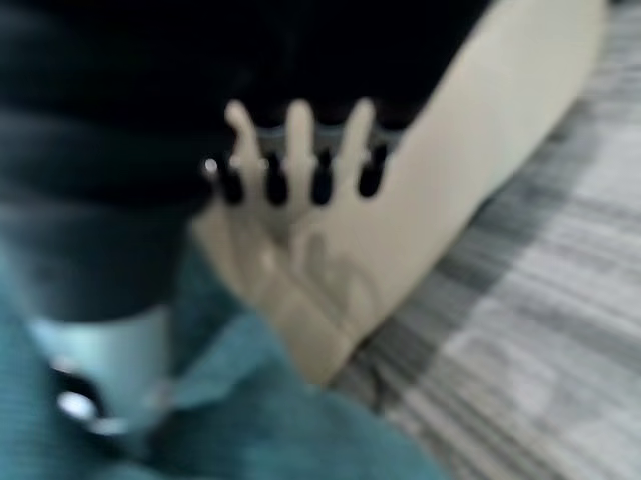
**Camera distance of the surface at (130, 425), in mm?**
90 mm.

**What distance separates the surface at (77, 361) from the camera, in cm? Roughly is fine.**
8 cm.

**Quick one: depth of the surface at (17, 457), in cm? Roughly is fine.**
8 cm.

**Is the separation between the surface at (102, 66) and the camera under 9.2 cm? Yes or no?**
Yes.

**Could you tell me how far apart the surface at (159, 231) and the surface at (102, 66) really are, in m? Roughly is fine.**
0.03 m.

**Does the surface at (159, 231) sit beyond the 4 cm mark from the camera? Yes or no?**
Yes.

